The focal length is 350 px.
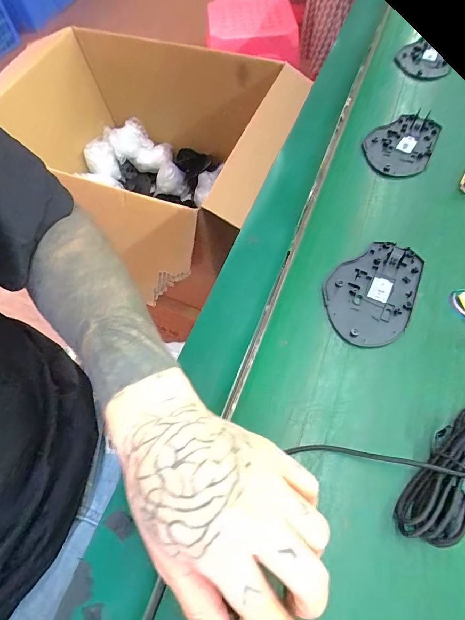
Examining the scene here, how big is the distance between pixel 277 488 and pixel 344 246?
229 mm

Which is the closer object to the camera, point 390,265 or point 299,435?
point 299,435

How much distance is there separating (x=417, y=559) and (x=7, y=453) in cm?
31.2

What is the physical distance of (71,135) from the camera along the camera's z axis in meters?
1.102

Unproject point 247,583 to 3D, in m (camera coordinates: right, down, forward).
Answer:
(0.007, 0.133, 0.172)

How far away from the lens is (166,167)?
36.53 inches

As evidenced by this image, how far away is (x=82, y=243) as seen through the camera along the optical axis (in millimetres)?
276

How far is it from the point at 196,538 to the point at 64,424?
0.233 metres

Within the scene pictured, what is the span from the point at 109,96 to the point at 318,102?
76.9cm

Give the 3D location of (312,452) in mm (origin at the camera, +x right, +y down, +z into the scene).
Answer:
(56, 100, 248)

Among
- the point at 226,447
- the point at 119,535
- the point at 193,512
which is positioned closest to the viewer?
the point at 193,512

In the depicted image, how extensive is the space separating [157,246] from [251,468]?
43.1 centimetres

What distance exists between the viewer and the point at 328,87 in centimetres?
41.8

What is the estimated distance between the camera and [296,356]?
287 mm

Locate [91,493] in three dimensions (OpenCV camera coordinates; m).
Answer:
(-0.147, 0.192, 0.368)

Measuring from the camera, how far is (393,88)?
48.6cm

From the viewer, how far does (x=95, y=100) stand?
974 mm

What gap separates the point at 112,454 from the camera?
1.286 ft

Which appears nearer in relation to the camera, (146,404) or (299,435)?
(146,404)

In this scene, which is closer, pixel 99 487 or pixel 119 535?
pixel 119 535

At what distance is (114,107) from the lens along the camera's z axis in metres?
0.967

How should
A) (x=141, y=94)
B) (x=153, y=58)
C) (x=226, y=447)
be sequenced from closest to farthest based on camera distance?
(x=226, y=447)
(x=153, y=58)
(x=141, y=94)

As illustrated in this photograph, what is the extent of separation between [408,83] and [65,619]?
643 millimetres
